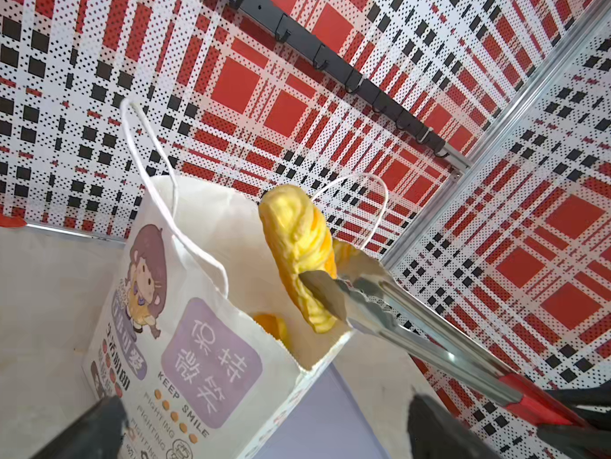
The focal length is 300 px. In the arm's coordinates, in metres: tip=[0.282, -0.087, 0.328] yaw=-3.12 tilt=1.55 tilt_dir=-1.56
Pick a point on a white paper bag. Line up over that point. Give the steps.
White paper bag: pixel (188, 348)
Where the gripper would land: below the image
Gap right in the image ≈ -0.009 m
Gap up in the image ≈ 0.118 m
Image right, in the arm's axes = (cos(yaw), sin(yaw)) = (cos(-3.12), sin(-3.12)) = (-1.000, -0.022)
Image up, in the arm's axes = (-sin(yaw), cos(yaw)) = (0.022, -1.000)
Move = gap right × image right + gap up × image up = -0.009 × (-1.000, -0.022) + 0.118 × (0.022, -1.000) = (0.012, -0.118) m
Goal = tip + move = (0.282, -0.087) + (0.012, -0.118) = (0.294, -0.205) m
Distance to move = √(0.012² + (-0.118)²) = 0.119 m
Lined up before the move (within 0.02 m)? 0.119 ≥ 0.02, so no
